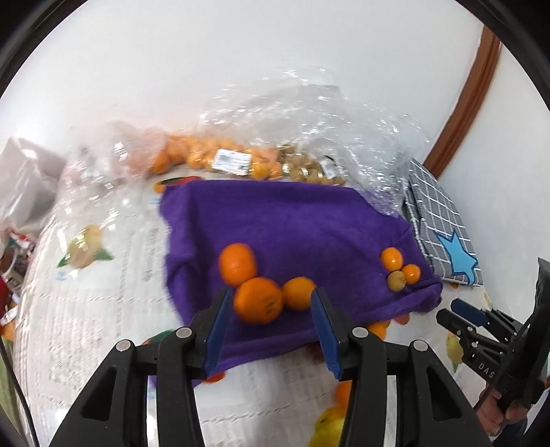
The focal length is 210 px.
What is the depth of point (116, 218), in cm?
22.5
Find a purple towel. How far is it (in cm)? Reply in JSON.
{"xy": [325, 235], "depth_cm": 29.0}
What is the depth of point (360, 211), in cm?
33.8
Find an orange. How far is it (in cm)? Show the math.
Location: (235, 261)
Edge pixels: (219, 269), (255, 259)
Size in pixels = sqrt((255 - 219)^2 + (269 - 259)^2) = 37 px
True size: about 3.5 cm
Distance from the camera = focal length * true size / size in pixels = 210 * 3.5 / 37 = 19.9 cm
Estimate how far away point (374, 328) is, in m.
0.187
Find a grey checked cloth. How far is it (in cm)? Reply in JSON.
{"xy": [432, 215], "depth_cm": 37.6}
